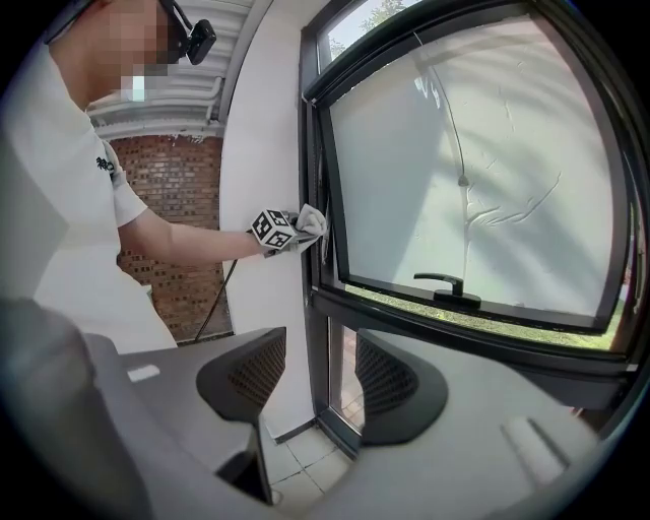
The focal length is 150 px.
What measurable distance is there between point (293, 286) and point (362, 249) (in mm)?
264

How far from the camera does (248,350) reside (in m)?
0.070

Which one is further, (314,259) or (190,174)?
(190,174)

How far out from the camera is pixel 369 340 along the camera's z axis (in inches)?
3.46

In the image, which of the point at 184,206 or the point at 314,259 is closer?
the point at 314,259

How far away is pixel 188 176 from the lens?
3.707ft

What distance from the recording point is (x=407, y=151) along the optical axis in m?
0.323

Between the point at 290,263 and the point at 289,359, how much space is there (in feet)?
1.204

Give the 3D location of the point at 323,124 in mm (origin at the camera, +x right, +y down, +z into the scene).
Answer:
(0, -486, 471)

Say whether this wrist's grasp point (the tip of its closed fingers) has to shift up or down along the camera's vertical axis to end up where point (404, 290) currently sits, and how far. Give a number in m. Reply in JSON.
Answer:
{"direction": "down", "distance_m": 0.041}

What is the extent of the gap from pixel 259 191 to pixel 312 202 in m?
0.168

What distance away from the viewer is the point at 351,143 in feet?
1.470

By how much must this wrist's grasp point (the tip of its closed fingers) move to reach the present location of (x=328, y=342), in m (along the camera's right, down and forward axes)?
(0.028, 0.312, 0.483)

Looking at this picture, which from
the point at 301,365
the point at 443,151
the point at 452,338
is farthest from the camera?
the point at 301,365

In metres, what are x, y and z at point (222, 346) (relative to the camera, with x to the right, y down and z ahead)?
(-0.054, 0.050, 0.067)

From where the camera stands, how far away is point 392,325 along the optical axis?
11.62 inches

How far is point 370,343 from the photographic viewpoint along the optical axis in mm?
86

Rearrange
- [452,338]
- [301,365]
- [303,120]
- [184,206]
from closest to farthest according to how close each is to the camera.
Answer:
[452,338]
[303,120]
[301,365]
[184,206]

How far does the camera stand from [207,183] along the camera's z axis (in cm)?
124.6

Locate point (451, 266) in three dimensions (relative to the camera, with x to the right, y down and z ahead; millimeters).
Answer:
(296, 27, 297)

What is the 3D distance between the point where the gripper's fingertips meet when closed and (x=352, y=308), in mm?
299

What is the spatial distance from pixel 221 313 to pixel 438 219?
1.727 meters

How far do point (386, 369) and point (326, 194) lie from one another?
1.663 feet

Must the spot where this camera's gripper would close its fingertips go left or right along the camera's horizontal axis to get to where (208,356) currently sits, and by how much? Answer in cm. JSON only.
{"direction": "left", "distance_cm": 4.8}

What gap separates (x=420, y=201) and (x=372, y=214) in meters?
0.148

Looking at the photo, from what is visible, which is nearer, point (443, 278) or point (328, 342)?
point (443, 278)

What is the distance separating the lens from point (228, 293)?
39.1 cm
